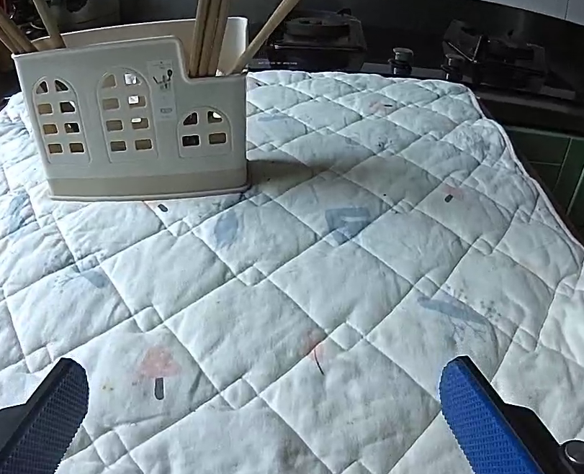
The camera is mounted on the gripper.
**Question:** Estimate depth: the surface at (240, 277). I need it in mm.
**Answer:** 301 millimetres.

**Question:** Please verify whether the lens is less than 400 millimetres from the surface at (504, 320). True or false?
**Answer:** True.

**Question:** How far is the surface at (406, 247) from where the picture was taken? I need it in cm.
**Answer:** 33.1 centimetres.

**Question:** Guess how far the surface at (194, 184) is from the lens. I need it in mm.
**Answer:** 374 millimetres.

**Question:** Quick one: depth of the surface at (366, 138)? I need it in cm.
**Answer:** 47.5 centimetres.

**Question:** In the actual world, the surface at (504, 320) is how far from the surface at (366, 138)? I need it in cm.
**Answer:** 26.8 centimetres.

